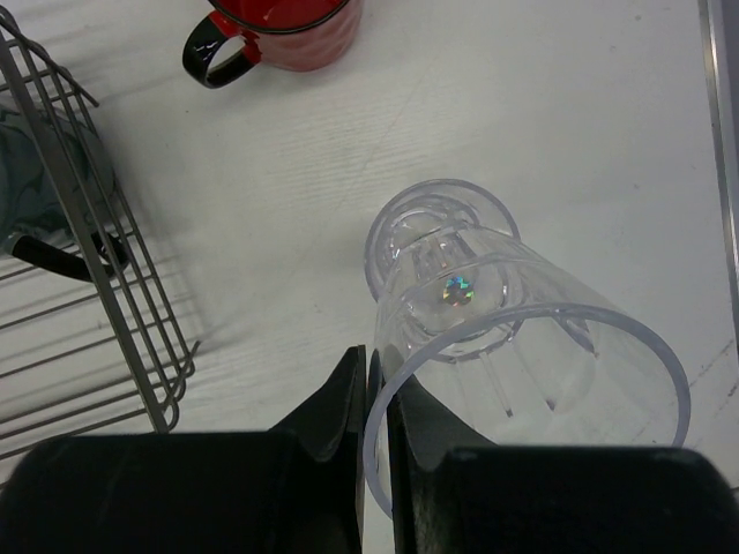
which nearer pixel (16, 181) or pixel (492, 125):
Pixel (16, 181).
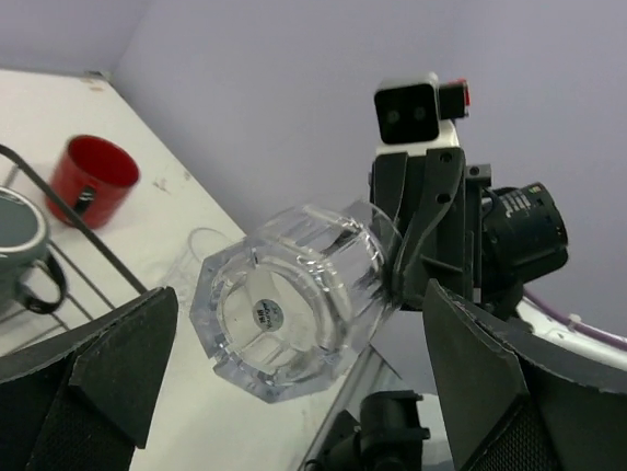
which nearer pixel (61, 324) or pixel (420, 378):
Pixel (61, 324).
